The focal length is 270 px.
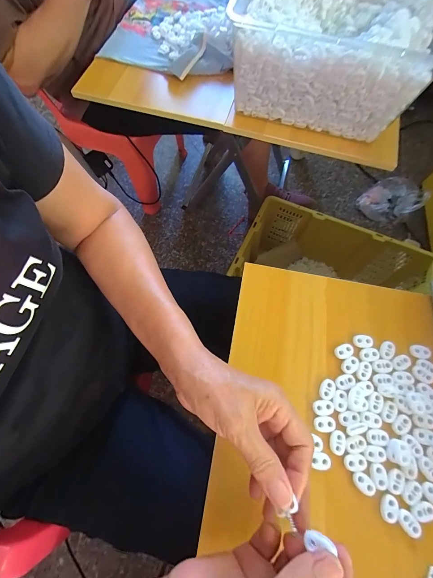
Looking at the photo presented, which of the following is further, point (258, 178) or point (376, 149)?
point (258, 178)

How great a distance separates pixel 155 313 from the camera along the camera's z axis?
0.877 feet

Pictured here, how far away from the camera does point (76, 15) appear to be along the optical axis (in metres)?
0.513

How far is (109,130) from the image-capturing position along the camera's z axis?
69.7 cm

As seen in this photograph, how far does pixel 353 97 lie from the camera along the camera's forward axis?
0.382 metres

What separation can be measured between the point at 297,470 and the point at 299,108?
48.5 cm

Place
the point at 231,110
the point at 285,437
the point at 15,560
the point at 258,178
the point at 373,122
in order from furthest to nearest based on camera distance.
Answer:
the point at 258,178, the point at 231,110, the point at 373,122, the point at 15,560, the point at 285,437

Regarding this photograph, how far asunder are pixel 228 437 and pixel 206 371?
0.170 ft

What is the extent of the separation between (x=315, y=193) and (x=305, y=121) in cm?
66.5

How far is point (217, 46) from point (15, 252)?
0.540 meters

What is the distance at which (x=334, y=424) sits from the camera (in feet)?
0.984

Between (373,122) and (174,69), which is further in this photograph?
(174,69)

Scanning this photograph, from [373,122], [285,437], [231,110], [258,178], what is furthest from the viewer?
[258,178]

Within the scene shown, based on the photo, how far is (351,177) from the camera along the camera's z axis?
42.20 inches

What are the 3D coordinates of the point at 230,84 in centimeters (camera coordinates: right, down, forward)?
(2.4, -38.3, 47.9)

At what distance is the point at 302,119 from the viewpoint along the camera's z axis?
438 millimetres

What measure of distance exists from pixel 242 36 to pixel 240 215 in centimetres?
65.1

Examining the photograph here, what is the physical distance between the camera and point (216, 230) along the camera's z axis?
99.3 centimetres

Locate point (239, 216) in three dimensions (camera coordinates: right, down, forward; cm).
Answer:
(8.5, -27.8, 100.4)

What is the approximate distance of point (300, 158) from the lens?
3.561 feet

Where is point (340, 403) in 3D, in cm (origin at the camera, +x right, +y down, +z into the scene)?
(13.5, 12.5, 30.7)

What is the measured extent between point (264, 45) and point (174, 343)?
413 mm

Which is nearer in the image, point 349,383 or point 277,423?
point 277,423
